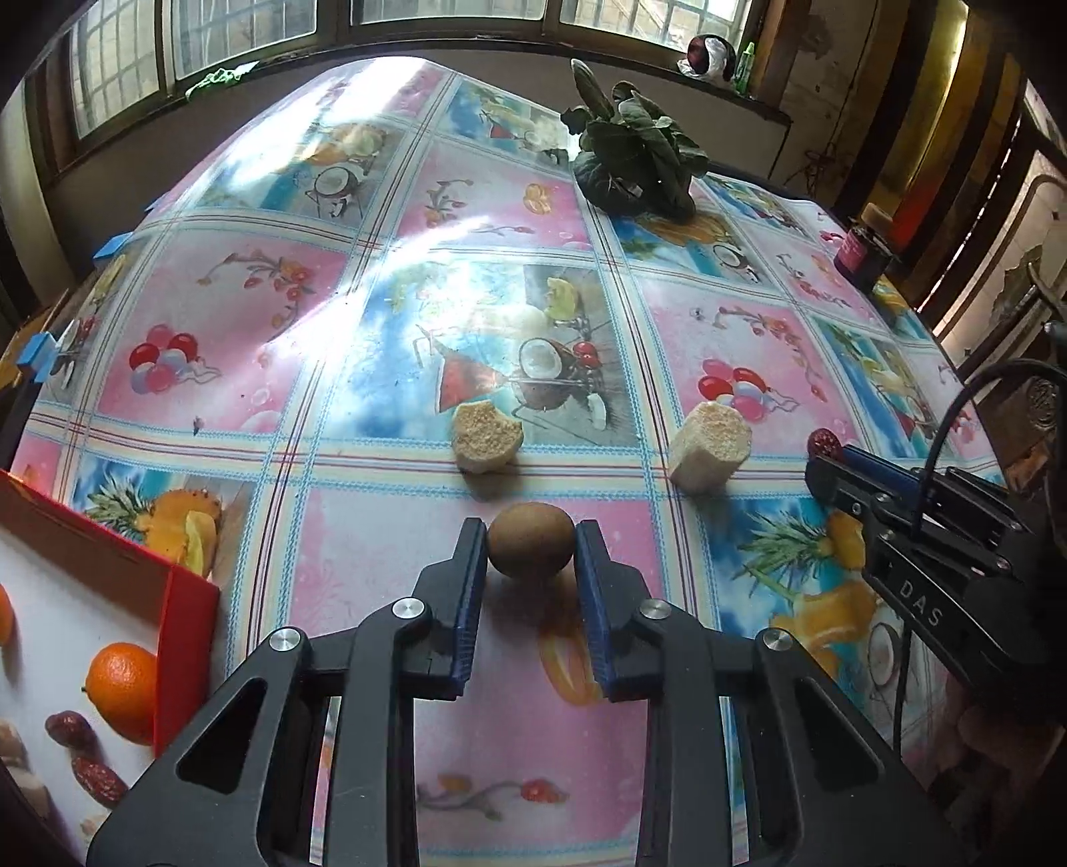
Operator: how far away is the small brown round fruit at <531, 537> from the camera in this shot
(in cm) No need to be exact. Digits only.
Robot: 11
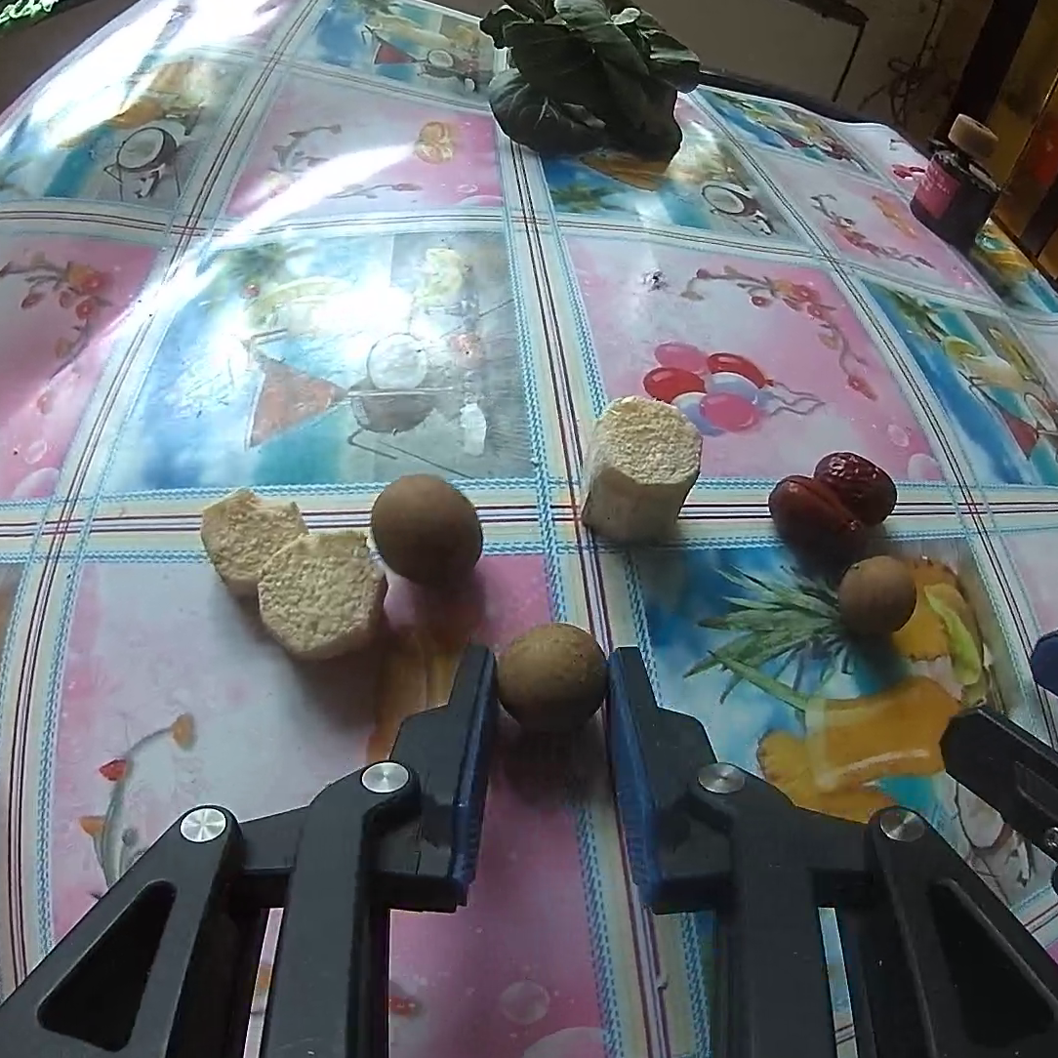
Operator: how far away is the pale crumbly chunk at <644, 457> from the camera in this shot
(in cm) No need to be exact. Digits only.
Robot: 14
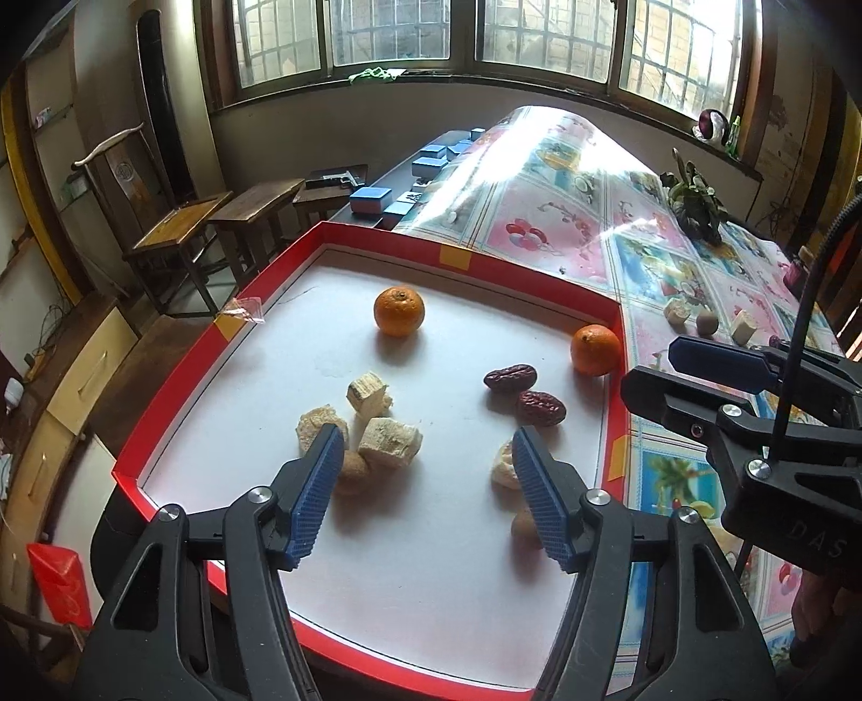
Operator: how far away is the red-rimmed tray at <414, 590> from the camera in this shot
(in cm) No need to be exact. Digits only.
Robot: 13
